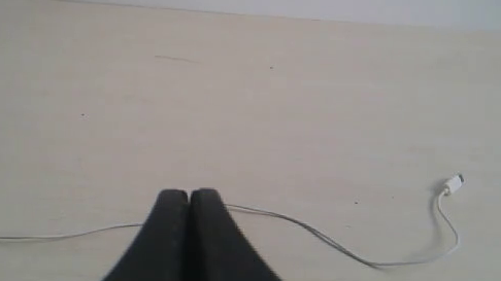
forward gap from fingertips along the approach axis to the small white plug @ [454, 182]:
27 centimetres
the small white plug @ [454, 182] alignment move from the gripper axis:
right: 23 centimetres, down: 16 centimetres
